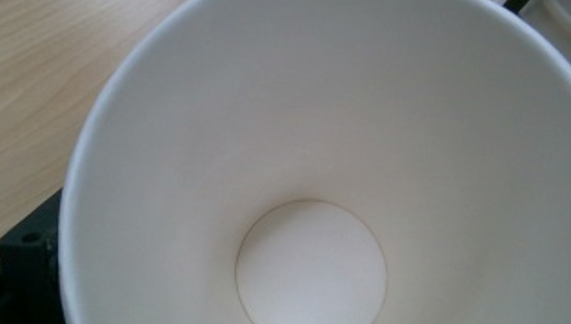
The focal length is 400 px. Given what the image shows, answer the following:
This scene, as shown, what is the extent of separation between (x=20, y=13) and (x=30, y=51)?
0.097 ft

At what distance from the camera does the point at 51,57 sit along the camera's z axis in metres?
0.20

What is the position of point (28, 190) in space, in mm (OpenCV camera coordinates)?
(-114, 12, 166)

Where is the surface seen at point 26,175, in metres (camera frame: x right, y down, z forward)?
(-0.116, 0.006, 0.169)

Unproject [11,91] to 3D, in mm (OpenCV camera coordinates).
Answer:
(-137, -35, 188)

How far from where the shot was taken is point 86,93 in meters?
0.19

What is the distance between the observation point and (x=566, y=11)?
0.14 m

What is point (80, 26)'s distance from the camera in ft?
0.69

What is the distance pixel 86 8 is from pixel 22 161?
3.87 inches

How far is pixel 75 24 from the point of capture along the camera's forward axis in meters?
0.21

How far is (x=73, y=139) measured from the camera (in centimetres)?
18.0

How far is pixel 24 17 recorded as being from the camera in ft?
0.69

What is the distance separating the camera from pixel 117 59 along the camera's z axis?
203 mm

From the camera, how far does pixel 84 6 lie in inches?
8.62
